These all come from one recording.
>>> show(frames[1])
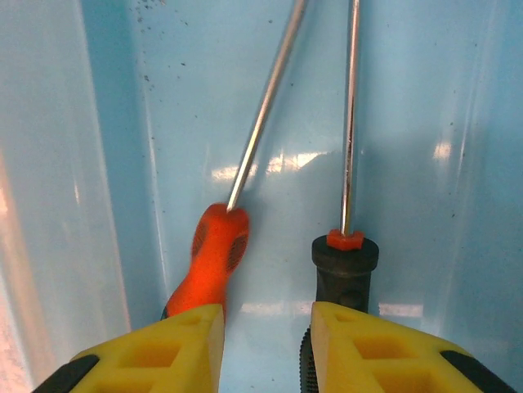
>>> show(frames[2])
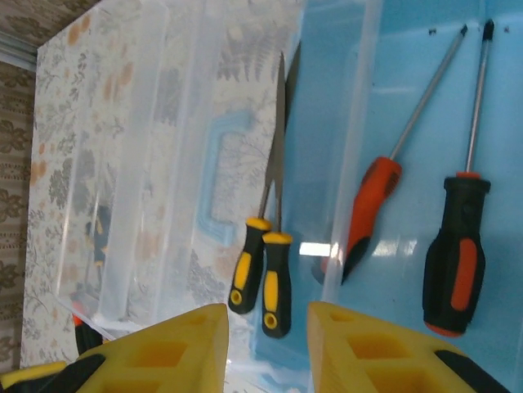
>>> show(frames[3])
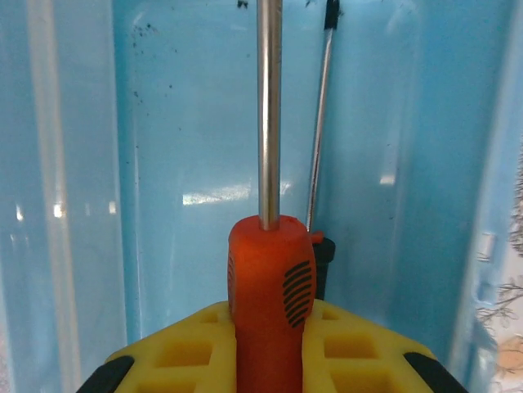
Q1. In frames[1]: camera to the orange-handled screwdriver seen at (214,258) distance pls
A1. 13.1 cm

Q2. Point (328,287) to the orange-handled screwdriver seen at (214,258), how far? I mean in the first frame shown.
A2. 4.7 cm

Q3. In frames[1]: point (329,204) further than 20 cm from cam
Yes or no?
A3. no

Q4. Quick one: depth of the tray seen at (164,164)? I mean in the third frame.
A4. 16.9 cm

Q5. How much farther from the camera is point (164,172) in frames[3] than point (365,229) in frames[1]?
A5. 3.9 cm

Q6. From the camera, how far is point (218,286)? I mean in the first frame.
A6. 13.7 cm

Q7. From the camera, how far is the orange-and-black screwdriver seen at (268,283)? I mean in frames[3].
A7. 6.9 cm

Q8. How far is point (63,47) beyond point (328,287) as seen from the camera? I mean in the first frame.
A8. 3.7 cm

